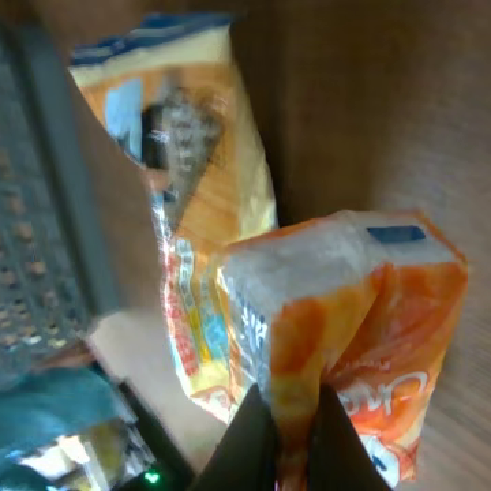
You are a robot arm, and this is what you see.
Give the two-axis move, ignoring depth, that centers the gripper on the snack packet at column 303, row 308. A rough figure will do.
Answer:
0cm right, 3cm up
